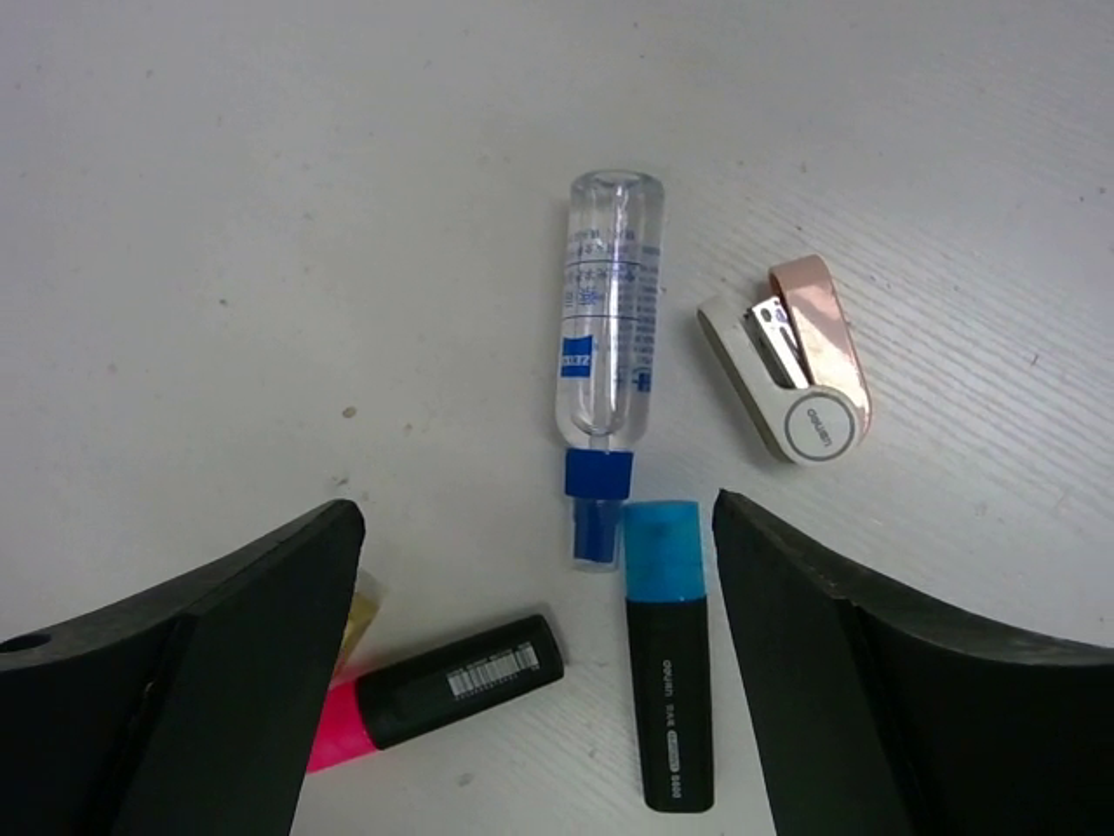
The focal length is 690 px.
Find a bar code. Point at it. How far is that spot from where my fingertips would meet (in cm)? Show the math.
Where the fingertips would meet: at (536, 511), depth ≈ 14.9 cm
Bar code: at (496, 669), depth ≈ 23.8 cm
Forward = object depth - fingertip depth = 23.8 - 14.9 = 8.9 cm
Right of the fingertips ≈ -1.7 cm
Down from the fingertips ≈ 6.6 cm
Distance = √(forward² + right² + down²) = √(8.9² + (-1.7)² + 6.6²) = 11.2 cm
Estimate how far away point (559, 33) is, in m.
0.254
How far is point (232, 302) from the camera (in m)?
0.272
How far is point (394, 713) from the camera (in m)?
0.241
